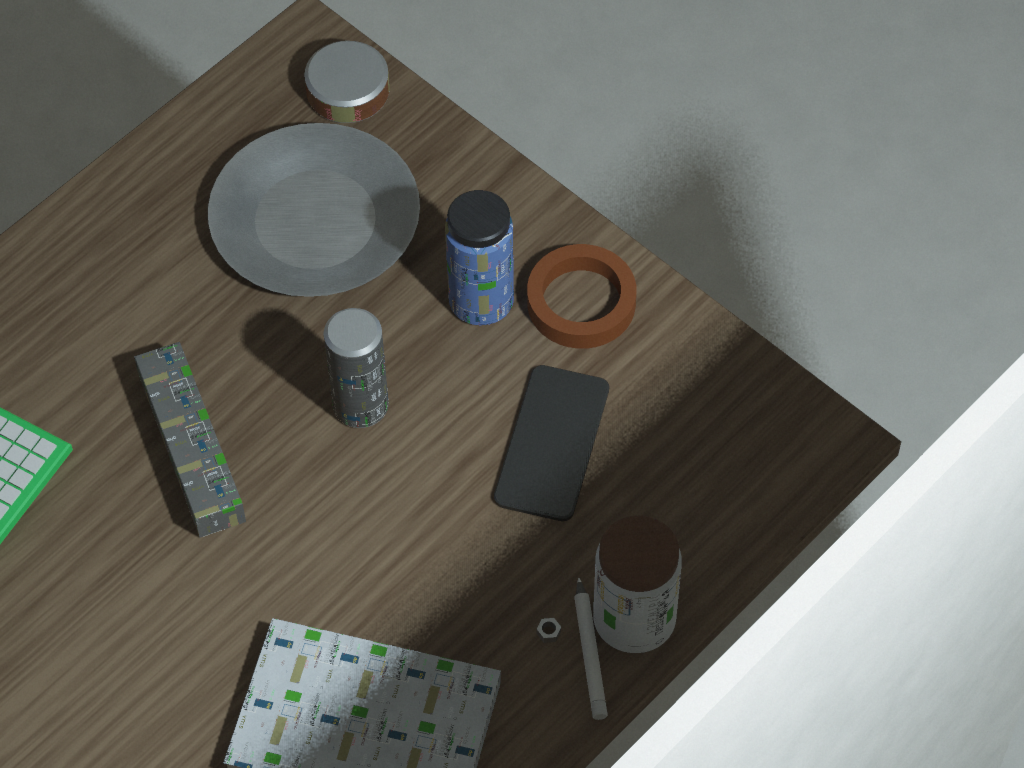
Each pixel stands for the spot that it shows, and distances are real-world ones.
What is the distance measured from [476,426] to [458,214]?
0.204m

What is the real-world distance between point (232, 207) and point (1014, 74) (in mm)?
1467

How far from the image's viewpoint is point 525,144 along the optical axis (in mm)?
3632

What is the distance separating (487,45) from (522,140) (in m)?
0.173

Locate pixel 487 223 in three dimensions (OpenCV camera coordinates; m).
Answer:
(-0.023, -0.148, 2.449)

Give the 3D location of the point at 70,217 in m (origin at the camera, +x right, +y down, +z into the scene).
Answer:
(-0.439, -0.166, 2.636)

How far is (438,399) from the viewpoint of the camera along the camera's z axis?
252.2 cm

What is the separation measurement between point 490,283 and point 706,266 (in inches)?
41.90

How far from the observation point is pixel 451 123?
2693 millimetres

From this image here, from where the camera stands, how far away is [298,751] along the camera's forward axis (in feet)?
7.576

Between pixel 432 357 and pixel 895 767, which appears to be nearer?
pixel 895 767

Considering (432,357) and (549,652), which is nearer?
(549,652)

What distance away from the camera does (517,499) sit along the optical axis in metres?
2.455

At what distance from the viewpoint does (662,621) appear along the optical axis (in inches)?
91.97

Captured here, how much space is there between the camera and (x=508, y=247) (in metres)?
2.473

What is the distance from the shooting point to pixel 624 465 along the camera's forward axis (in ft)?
8.143

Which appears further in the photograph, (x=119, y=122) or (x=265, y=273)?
(x=119, y=122)

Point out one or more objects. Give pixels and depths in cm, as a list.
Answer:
- book (359, 705): 233.2 cm
- can (347, 81): 267.8 cm
